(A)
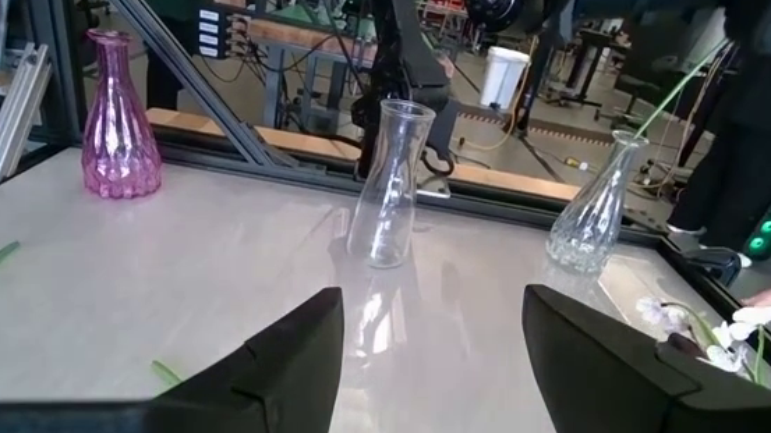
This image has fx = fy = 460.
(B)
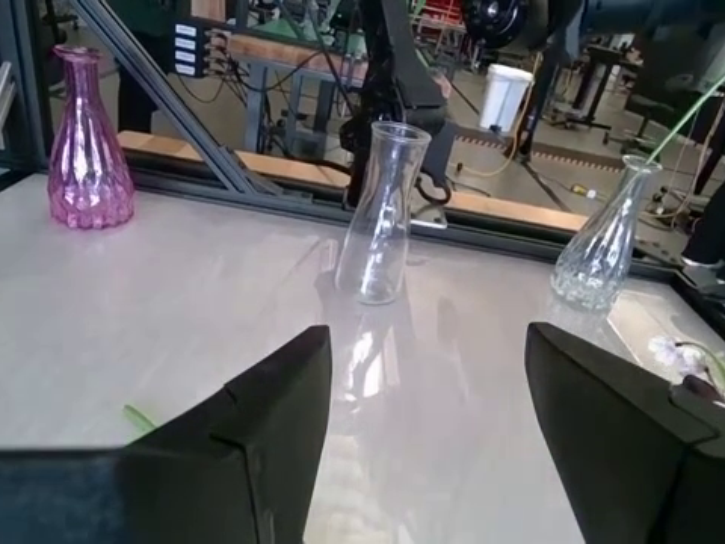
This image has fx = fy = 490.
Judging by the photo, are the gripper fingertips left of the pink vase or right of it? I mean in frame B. Right
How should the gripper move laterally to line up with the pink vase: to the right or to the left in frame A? Left
